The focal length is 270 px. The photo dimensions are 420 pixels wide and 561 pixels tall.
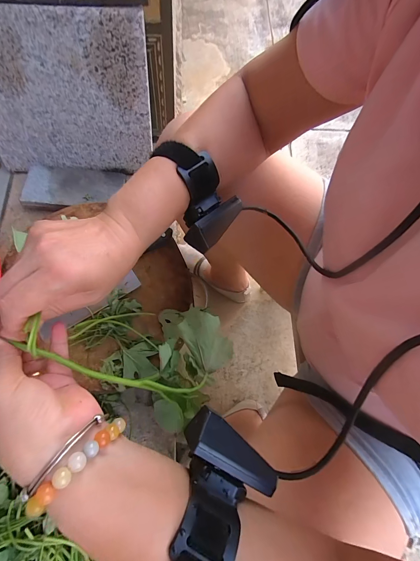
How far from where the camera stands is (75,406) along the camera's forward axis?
6.82 inches

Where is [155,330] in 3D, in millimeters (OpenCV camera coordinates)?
(-92, 82, 419)

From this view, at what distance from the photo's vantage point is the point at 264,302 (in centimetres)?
72.4

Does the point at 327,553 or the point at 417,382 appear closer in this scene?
the point at 417,382

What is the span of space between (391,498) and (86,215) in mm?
557

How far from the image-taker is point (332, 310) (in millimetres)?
238

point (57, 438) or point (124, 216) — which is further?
point (124, 216)

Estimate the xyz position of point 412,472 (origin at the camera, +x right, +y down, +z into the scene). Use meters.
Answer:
(0.195, 0.191, 0.283)

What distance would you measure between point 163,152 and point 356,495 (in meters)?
0.361

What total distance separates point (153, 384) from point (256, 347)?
0.474 m

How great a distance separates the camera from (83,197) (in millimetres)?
534

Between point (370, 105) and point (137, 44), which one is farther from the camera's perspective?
point (137, 44)

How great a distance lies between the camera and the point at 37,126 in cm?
50.2

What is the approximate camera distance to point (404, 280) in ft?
0.550

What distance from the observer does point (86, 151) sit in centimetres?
55.0

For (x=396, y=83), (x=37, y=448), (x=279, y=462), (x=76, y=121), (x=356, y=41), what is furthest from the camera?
(x=76, y=121)

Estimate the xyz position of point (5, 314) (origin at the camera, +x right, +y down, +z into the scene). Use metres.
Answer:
(-0.141, 0.024, 0.170)

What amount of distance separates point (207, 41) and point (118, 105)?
91.6cm

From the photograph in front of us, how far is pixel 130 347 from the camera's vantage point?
396 millimetres

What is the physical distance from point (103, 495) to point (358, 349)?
7.53 inches

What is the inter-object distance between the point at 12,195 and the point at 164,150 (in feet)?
1.579

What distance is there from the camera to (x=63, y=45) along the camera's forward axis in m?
0.424

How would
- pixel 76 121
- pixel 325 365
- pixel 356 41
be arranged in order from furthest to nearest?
pixel 76 121
pixel 325 365
pixel 356 41
